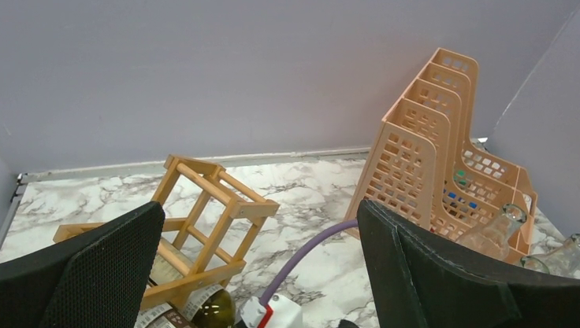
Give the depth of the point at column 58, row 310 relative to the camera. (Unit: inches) 2.9 in.
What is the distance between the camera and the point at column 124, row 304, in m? 0.108 m.
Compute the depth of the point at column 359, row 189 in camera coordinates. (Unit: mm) 604 mm.
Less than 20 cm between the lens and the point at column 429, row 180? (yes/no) No.
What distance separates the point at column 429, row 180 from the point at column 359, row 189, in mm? 123 mm.
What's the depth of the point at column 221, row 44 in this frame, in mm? 614 mm.
